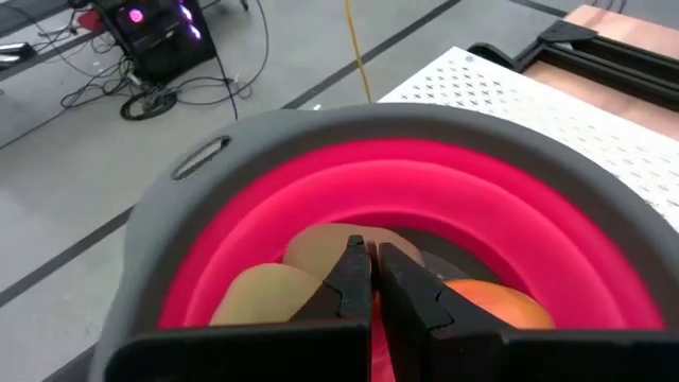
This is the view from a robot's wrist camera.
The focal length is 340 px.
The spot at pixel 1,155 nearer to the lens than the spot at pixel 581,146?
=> nope
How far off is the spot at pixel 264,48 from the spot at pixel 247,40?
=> About 0.18 meters, straight-line.
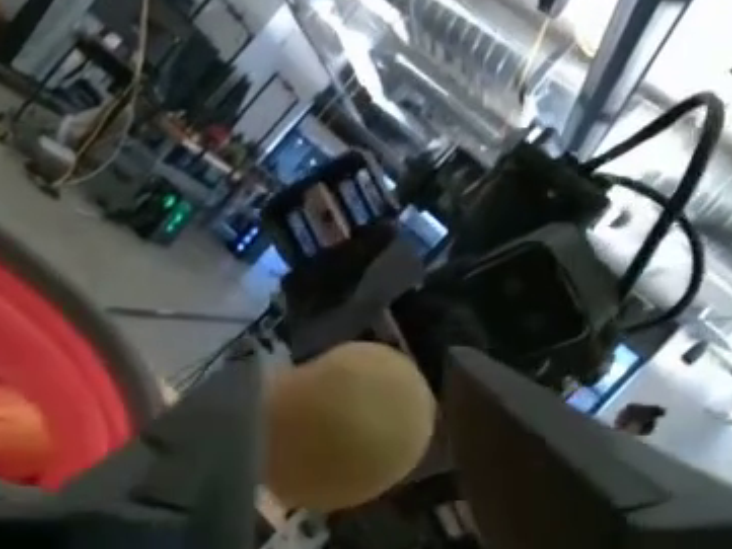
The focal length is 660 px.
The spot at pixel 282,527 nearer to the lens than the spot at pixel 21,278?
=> nope
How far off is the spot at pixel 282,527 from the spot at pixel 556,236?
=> About 0.61 meters, straight-line.
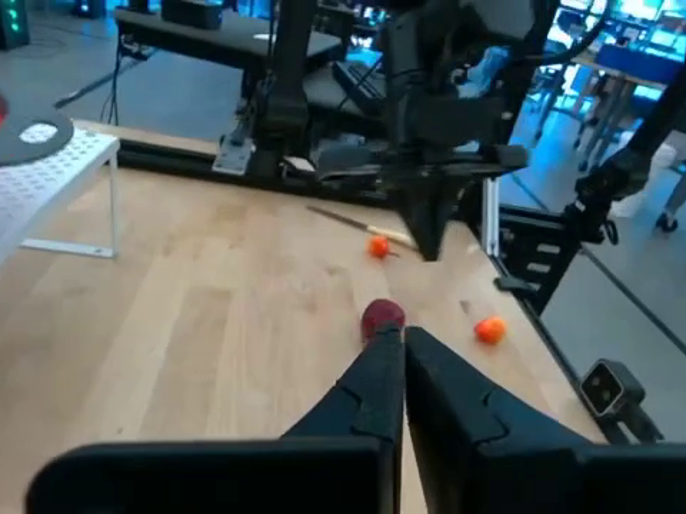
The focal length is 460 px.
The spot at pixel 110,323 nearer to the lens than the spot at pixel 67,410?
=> nope
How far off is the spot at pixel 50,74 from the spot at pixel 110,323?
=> About 4.00 meters, straight-line.
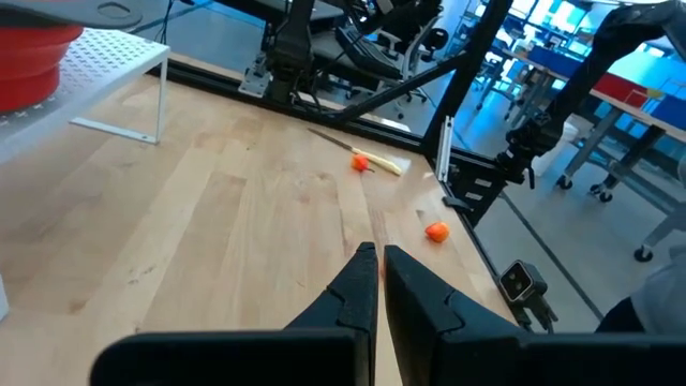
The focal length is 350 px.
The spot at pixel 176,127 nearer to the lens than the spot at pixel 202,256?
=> nope
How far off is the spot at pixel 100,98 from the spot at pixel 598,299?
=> About 2.66 meters, straight-line.
